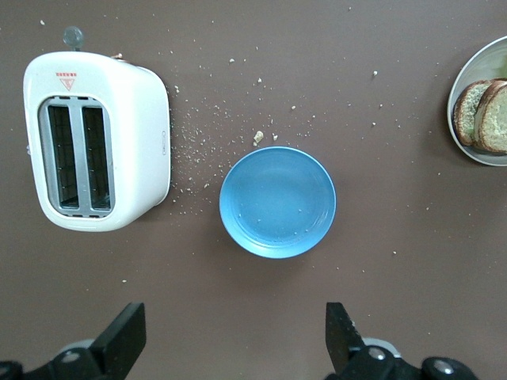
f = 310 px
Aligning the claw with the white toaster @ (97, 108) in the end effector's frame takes 180 millimetres left and 146 millimetres up.
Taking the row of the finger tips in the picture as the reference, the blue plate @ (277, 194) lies above it.
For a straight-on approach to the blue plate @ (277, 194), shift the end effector 47 millimetres right and 27 millimetres up.
